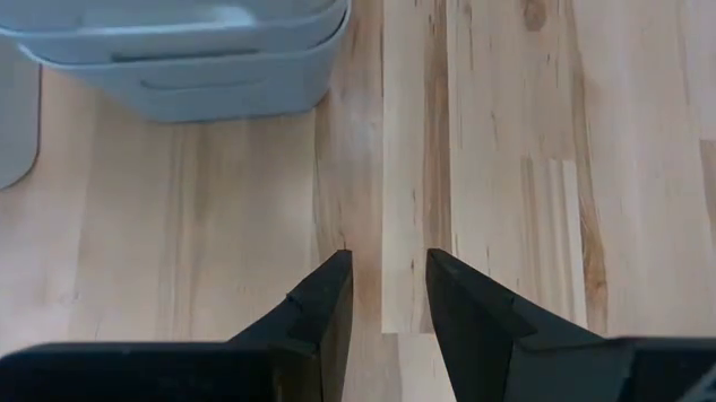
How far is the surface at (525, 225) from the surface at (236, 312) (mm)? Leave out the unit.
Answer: 189
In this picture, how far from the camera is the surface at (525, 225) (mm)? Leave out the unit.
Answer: 237
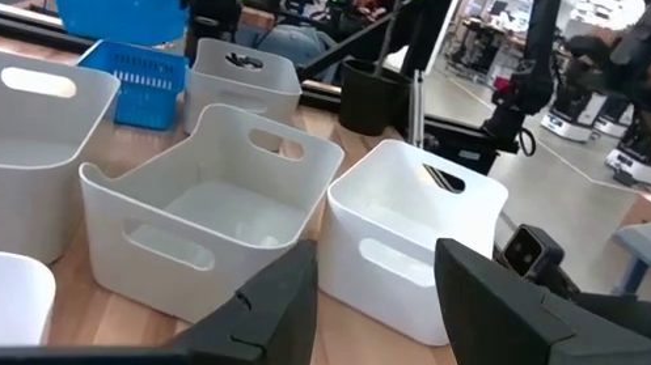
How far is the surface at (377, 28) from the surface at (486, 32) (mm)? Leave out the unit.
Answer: 3431
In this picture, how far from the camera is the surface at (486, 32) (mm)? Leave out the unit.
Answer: 3693
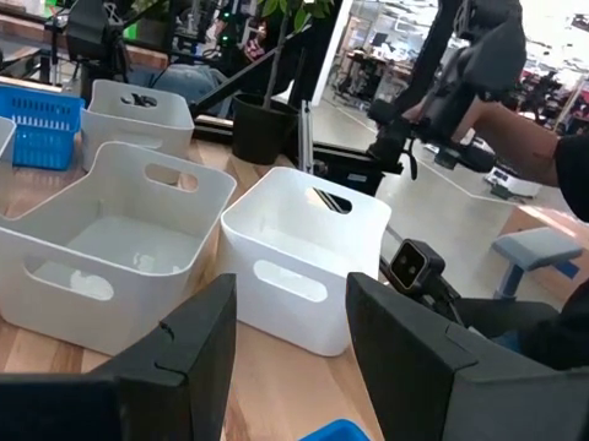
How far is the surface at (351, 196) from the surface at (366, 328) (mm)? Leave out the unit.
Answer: 375
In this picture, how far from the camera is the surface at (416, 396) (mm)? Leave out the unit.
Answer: 71
